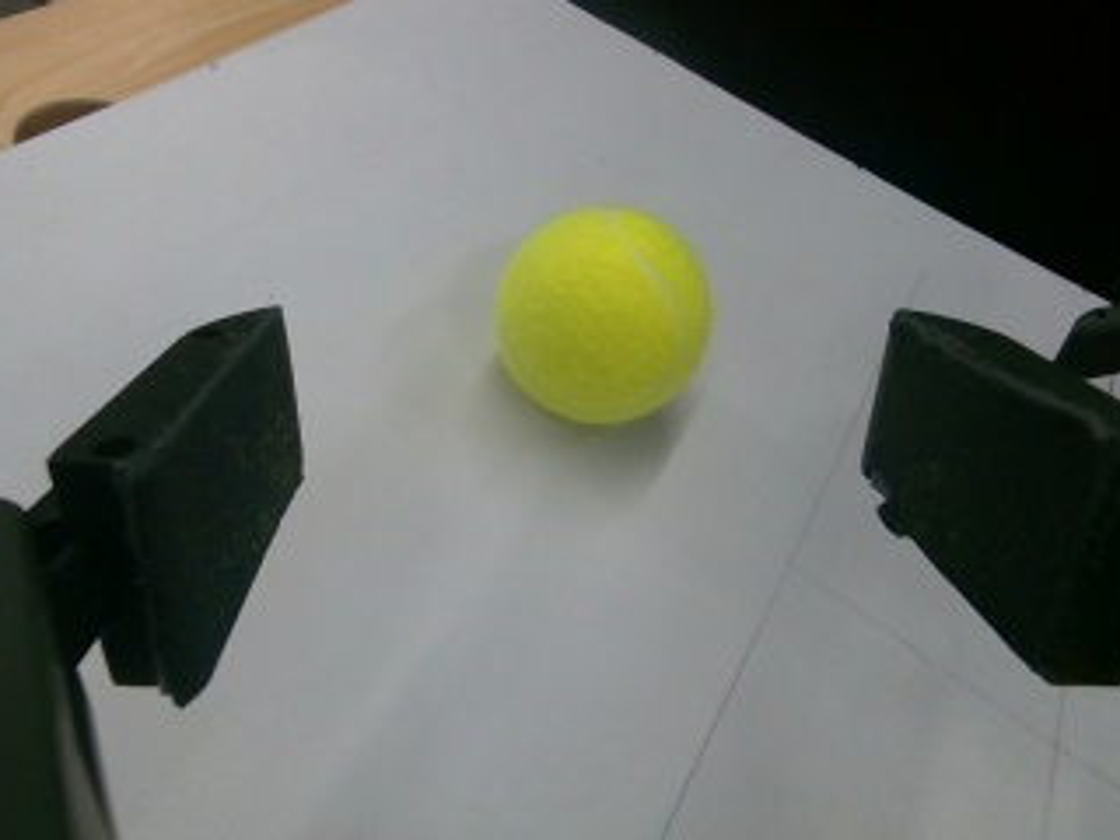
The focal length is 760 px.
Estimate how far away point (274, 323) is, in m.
0.098
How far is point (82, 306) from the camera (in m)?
0.238
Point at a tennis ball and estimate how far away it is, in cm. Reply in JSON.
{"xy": [603, 288], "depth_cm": 20.8}
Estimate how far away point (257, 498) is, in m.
0.093
